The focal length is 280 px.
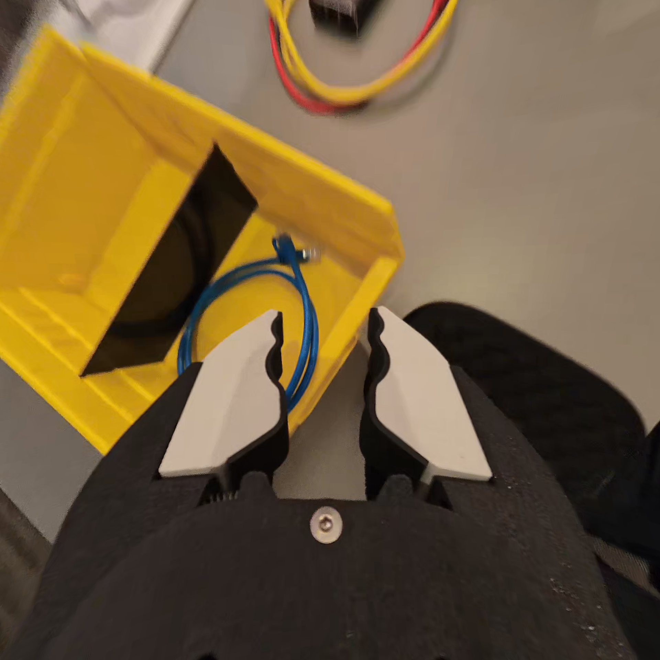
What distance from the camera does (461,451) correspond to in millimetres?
66

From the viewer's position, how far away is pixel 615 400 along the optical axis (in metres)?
0.19

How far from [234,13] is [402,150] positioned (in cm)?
23.2

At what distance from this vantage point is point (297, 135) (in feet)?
0.86

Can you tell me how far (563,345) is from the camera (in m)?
0.21

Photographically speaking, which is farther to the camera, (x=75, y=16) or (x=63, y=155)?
(x=75, y=16)

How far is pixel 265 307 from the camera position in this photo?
0.850 ft

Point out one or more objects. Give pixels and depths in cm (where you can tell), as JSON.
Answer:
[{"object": "blue cord", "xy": [308, 322]}, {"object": "yellow bin", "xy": [303, 185], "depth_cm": 17.1}]

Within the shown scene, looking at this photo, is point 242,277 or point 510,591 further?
point 242,277

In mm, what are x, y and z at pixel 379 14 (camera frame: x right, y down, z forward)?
(45, -283, 249)

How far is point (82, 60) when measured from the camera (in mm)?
206

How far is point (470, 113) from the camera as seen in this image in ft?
0.76

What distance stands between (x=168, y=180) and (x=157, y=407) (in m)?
0.30

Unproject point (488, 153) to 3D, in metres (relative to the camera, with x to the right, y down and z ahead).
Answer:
(0.129, -0.144, 0.226)

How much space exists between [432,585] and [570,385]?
0.699 ft

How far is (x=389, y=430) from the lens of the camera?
0.231 feet

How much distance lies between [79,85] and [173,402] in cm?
29.5

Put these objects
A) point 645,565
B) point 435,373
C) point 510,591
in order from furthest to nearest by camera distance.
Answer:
point 645,565, point 435,373, point 510,591
